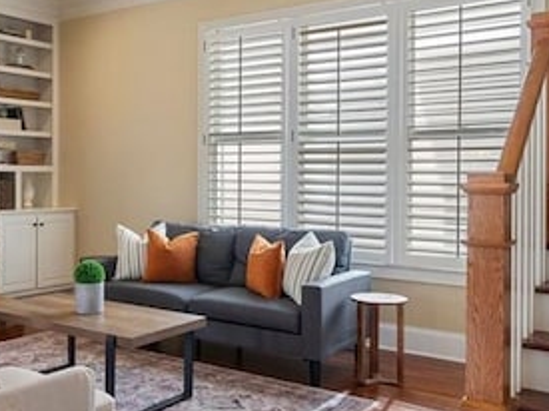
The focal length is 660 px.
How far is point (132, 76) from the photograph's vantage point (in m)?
6.39

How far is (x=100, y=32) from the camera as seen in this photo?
21.7ft

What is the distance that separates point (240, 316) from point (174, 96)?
254cm

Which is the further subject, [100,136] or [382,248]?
[100,136]

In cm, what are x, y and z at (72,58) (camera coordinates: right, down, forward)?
(-219, -159, 685)

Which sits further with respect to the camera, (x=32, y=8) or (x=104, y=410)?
(x=32, y=8)

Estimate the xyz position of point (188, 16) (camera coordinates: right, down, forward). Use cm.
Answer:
(-81, -177, 603)

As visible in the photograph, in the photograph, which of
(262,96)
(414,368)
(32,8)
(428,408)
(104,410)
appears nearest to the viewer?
(104,410)

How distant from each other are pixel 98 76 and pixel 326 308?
3782 millimetres

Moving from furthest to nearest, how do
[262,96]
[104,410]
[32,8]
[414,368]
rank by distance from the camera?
[32,8] → [262,96] → [414,368] → [104,410]

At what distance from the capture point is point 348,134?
5.23 meters

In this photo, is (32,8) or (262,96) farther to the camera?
(32,8)

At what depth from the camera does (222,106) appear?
5865 mm

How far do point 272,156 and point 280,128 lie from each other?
25 centimetres

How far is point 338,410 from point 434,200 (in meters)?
1.78

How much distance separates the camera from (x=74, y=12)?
676 cm

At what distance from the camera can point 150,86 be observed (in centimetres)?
628

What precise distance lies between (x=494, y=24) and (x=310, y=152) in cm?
164

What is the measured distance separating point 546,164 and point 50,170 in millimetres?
5174

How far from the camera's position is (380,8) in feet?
16.6

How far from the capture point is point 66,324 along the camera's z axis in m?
3.65

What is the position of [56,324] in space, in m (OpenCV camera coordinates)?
(-1.25, 0.68, 3.66)

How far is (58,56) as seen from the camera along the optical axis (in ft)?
22.8
